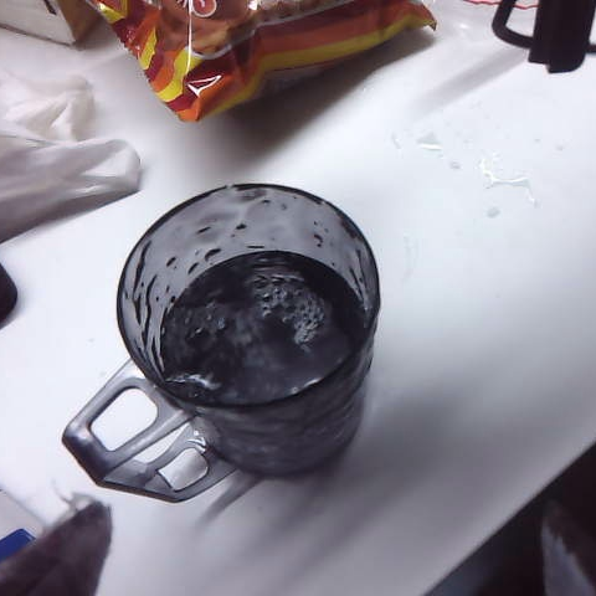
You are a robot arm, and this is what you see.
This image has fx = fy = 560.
The hand-frame displacement from the fingertips to the striped glossy snack bag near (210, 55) is 7.1 cm to the left, 5.0 cm up and 22.7 cm forward.
Projected onto the approach axis, the distance from the fingertips to the cup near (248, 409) comes to 4.7 cm.
The lateral shift required before the jaws line up with the cup is 2.3 cm to the left.
